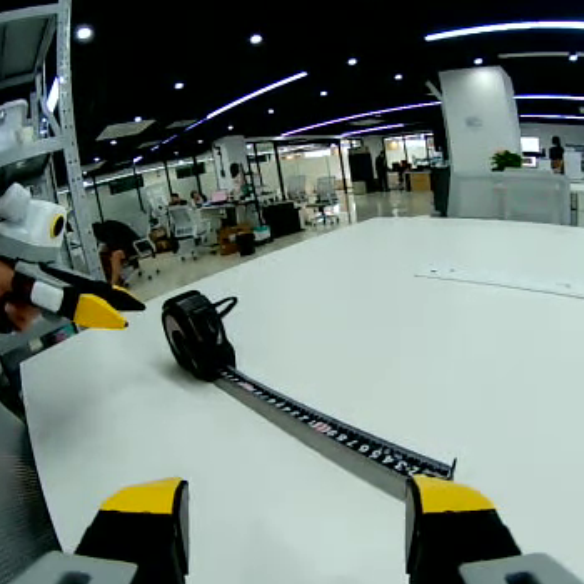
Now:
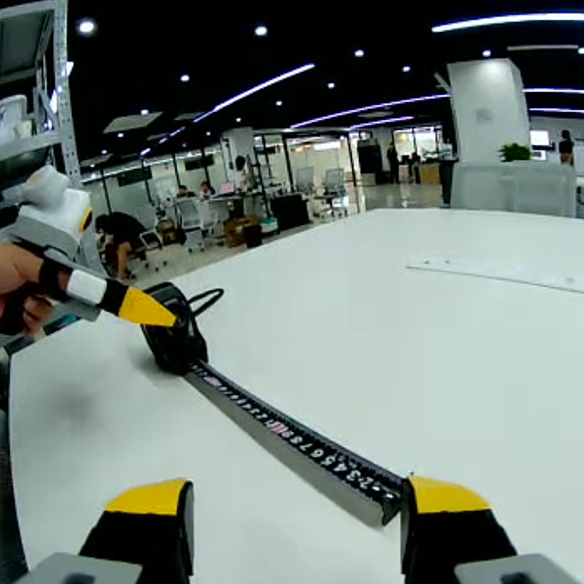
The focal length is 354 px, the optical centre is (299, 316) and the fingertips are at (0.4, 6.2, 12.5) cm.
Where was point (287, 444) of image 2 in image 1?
[333, 442]
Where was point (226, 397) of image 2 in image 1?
[263, 401]
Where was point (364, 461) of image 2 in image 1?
[409, 452]
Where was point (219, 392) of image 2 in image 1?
[255, 397]
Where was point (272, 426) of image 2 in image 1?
[316, 426]
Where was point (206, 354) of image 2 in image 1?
[233, 360]
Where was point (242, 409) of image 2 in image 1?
[282, 412]
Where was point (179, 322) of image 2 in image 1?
[210, 329]
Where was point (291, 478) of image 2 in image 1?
[330, 475]
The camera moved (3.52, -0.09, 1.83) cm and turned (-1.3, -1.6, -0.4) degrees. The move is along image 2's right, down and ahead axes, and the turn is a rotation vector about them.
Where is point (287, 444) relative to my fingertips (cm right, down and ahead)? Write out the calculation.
Match in image 1: (333, 442)
Lens distortion: small
Corrected for the turn = (333, 442) rotated by (1.3, 1.6, 0.4) degrees = (342, 434)
Shift in x = 342 - 287 = 55 px
Pixels from centre = 342 - 299 = 43 px
Depth = (focal length * move right - pixels from centre * move ahead) / shift = (354 * 3.52 - 43 * 1.83) / 55 = (1246.08 - 78.69) / 55 = 1167.39 / 55 = 21.2 cm
Right of the camera: about -0.7 cm
Down from the camera: about 8.1 cm
From the fingertips = (right, down, depth) - fingertips = (-0.7, 8.1, 21.2) - (0.4, 6.2, 12.5) = (-1.1, 1.9, 8.7) cm
Between the fingers? no
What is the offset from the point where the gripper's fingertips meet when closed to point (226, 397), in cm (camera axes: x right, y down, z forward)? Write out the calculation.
Match in image 1: (263, 401)
Lens distortion: small
Corrected for the turn = (263, 401) rotated by (1.3, 1.6, 0.4) degrees = (273, 392)
Shift in x = 273 - 226 = 47 px
Pixels from centre = 273 - 299 = -26 px
Depth = (focal length * move right - pixels from centre * move ahead) / shift = (354 * 3.52 - (-26) * 1.83) / 47 = (1246.08 - (-47.58)) / 47 = 1293.66 / 47 = 27.5 cm
Right of the camera: about -5.9 cm
Down from the camera: about 6.6 cm
From the fingertips = (right, down, depth) - fingertips = (-5.9, 6.6, 27.5) - (0.4, 6.2, 12.5) = (-6.3, 0.4, 15.0) cm
Between the fingers? no
